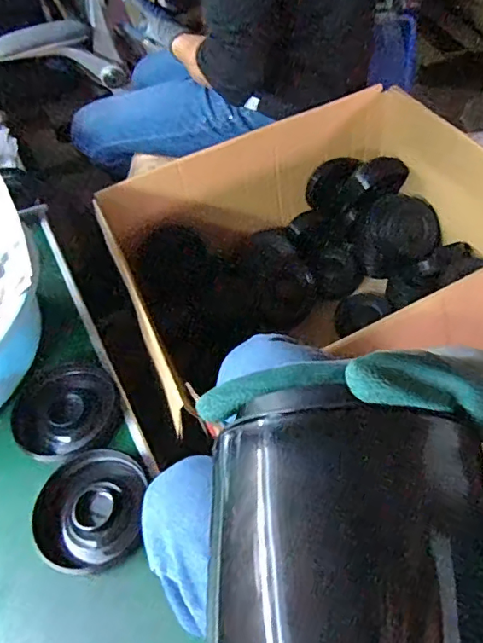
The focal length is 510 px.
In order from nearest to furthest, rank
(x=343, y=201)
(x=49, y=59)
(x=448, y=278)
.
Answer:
(x=448, y=278)
(x=343, y=201)
(x=49, y=59)

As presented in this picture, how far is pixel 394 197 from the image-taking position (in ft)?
3.402

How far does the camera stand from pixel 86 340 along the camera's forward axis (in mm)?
706

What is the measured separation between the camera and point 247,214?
3.467 feet

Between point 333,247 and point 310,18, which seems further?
point 333,247

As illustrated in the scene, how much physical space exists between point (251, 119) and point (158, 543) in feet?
2.642

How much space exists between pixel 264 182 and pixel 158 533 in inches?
29.79

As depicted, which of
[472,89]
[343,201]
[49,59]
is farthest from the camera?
[472,89]

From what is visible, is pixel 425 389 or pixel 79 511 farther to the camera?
pixel 79 511

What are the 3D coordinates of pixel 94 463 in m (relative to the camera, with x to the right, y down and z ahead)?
(-0.162, 0.158, 0.589)

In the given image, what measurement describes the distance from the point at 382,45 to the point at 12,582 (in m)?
1.672

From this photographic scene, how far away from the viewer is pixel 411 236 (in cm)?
105.1

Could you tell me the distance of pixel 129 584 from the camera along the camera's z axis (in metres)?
0.529

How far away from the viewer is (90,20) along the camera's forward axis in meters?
1.470

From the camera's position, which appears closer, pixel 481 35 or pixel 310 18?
pixel 310 18

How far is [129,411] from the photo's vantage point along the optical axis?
2.102ft

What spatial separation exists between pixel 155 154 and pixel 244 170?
0.237 m

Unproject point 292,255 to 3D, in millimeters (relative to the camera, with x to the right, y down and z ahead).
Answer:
(114, -146, 1100)

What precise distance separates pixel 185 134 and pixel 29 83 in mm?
753

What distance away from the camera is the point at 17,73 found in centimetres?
149.5

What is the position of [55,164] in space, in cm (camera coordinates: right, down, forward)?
(-56.1, -48.3, 159.1)

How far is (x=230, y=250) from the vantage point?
42.25 inches

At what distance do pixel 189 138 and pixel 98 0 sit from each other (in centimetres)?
66.8
